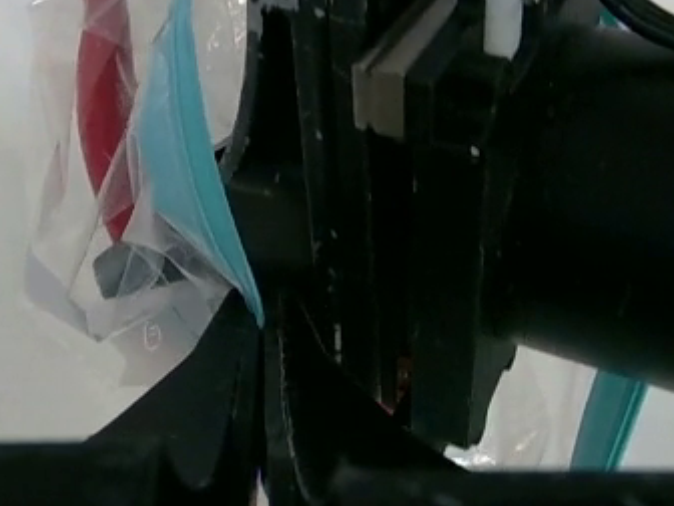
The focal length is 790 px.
Operator: i need the depth for pixel (19, 464)
Roughly is fine.
Robot: 3 cm
Operator: Quick sanity check: pixel (510, 63) more than 5.2 cm out from the camera?
Robot: yep
Operator: If I'm looking through this camera, how far away is pixel (303, 442)? Roughly is fine.
Robot: 8 cm
Operator: What's the distance to pixel (362, 280) from the camera position? Roughly is fine.
Robot: 12 cm
